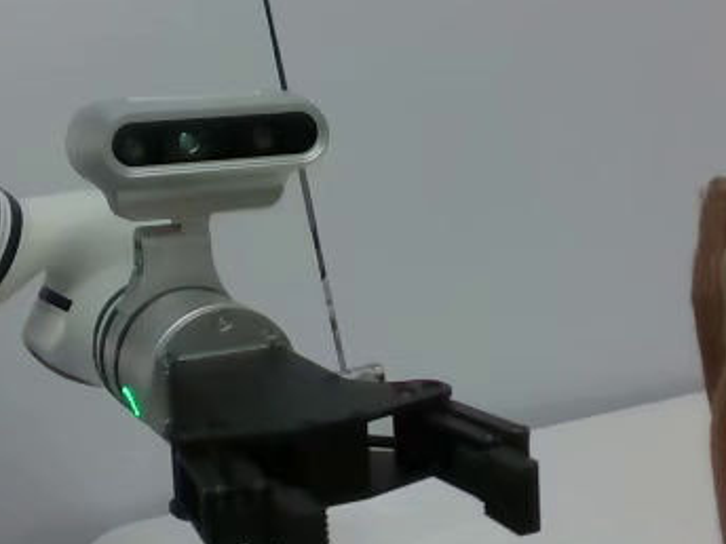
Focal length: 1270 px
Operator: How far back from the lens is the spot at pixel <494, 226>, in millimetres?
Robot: 899 millimetres
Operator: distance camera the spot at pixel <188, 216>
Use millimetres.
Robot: 507 millimetres
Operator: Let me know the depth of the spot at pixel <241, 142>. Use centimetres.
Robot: 48.6 centimetres
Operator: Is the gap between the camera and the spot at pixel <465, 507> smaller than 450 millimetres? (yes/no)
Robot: no
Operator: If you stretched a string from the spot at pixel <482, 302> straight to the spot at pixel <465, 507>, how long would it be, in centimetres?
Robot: 16.6 centimetres
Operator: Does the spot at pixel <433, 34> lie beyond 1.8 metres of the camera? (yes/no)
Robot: no
